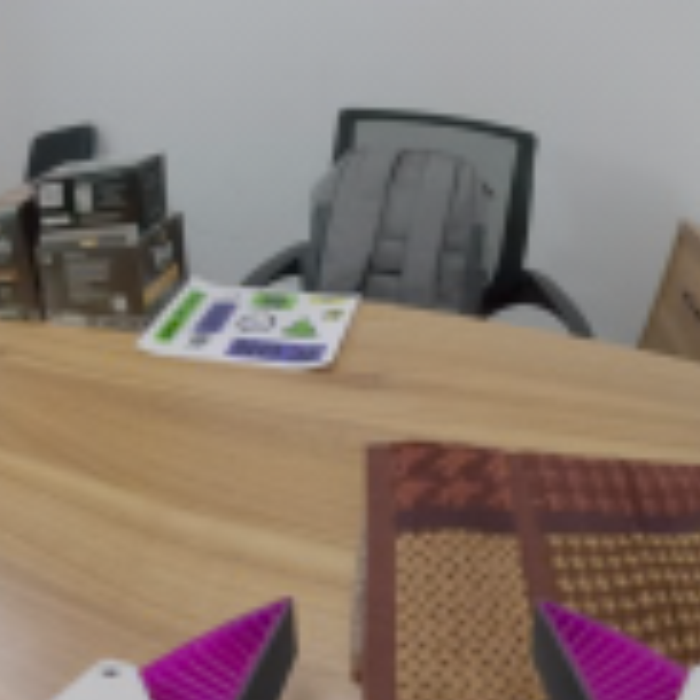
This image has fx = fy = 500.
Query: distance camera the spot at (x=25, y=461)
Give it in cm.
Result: 32.6 cm
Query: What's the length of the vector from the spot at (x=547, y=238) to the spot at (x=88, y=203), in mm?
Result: 1419 mm
